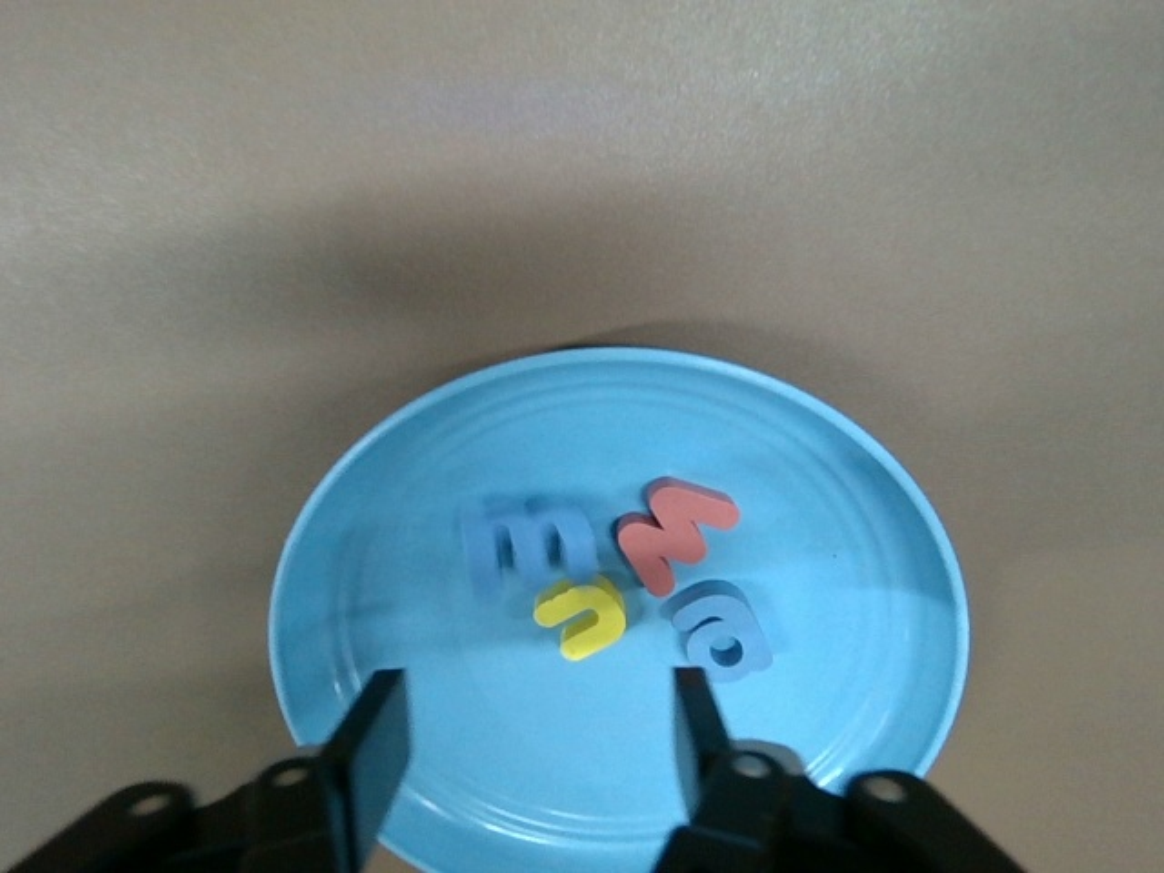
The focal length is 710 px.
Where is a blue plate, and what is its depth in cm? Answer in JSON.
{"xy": [542, 753], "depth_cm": 23.4}
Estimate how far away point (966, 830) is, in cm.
9.5
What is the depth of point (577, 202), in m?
0.18
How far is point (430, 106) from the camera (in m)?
0.17
